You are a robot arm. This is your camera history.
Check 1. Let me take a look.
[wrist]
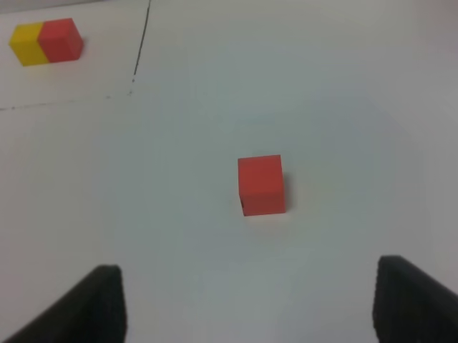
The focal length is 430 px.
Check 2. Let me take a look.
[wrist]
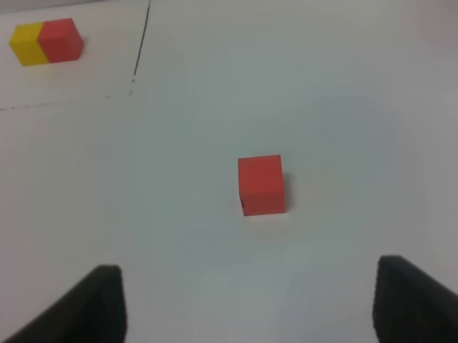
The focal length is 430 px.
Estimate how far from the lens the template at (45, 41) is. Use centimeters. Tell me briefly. 53.5 centimeters, roughly.
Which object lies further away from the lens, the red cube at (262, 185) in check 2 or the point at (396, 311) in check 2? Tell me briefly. Farther: the red cube at (262, 185) in check 2
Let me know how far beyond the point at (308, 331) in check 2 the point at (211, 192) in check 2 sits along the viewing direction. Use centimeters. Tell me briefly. By about 8.9 centimeters.
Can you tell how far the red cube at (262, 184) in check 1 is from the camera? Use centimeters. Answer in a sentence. I'd estimate 36.8 centimeters.
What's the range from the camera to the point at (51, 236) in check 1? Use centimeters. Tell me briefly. 40.6 centimeters from the camera.
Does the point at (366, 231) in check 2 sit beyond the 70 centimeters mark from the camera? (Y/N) N
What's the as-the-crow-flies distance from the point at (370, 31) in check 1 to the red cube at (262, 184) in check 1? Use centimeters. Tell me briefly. Just about 29.1 centimeters.
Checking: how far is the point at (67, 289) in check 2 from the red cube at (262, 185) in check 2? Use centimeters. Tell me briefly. Estimated: 18.6 centimeters.
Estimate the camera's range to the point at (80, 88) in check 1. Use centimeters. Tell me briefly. Estimated at 53.5 centimeters.
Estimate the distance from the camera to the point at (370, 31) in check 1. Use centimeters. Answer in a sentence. That's 54.0 centimeters.
